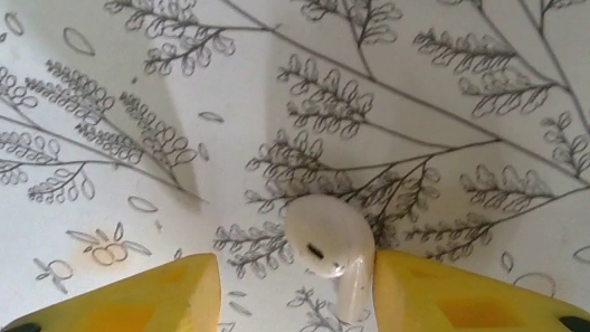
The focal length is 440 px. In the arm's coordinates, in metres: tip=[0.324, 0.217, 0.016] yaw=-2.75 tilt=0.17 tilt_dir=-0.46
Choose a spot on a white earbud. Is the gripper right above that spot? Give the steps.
White earbud: at (329, 235)
Spot straight below the gripper: (298, 261)
Offset right in the image ≈ 0.006 m
Offset up in the image ≈ 0.013 m
Image right, in the arm's axes = (cos(yaw), sin(yaw)) = (cos(-2.75), sin(-2.75)) = (-0.924, -0.382)
Image up, in the arm's axes = (-sin(yaw), cos(yaw)) = (0.382, -0.924)
Move = offset right · image right + offset up · image up = 0.006 · (-0.924, -0.382) + 0.013 · (0.382, -0.924) = (-0.001, -0.014) m
Goal = tip + move = (0.324, 0.217) + (-0.001, -0.014) = (0.323, 0.203) m
Length of the move = √((-0.001)² + (-0.014)²) = 0.014 m
Lined up (within 0.02 m)? 0.014 < 0.02, so yes
